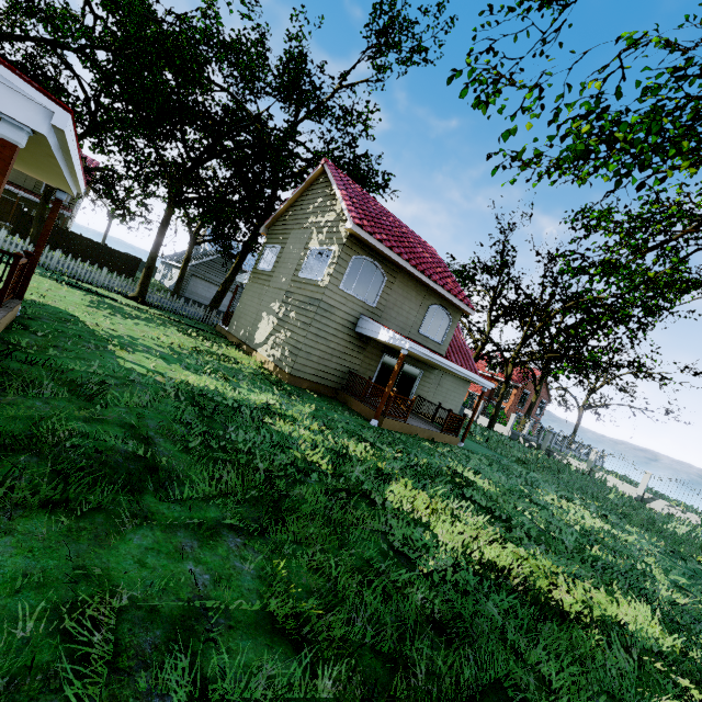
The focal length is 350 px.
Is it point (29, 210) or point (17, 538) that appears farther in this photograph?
point (29, 210)

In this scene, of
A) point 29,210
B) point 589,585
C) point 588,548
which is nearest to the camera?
point 589,585

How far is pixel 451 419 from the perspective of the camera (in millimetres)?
15016

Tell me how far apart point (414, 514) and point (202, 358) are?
8.42 m

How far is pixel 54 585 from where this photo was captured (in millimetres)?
2301

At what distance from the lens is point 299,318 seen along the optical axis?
1382cm

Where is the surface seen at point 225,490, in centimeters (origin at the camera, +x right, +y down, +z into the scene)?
(-152, 169, 423)

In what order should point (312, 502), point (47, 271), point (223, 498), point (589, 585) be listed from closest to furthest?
point (223, 498) → point (312, 502) → point (589, 585) → point (47, 271)

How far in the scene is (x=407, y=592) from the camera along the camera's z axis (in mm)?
3750

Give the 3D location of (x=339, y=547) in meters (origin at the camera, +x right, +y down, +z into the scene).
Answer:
(-0.13, 2.28, 4.07)

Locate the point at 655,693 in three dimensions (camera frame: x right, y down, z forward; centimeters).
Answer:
(333, 375, 384)

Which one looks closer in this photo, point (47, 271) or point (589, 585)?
point (589, 585)

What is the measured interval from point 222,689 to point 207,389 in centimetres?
616

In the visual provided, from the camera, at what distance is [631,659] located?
13.9 feet

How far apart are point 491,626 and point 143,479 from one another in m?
4.00

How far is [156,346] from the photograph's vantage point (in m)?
10.3

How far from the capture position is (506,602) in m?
4.25

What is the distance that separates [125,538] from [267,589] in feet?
4.13

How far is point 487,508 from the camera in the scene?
7828 mm

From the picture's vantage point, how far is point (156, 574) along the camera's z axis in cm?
270

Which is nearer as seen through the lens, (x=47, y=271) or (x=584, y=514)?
(x=584, y=514)

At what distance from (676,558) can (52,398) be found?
17.0 metres

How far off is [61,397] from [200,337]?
10509mm
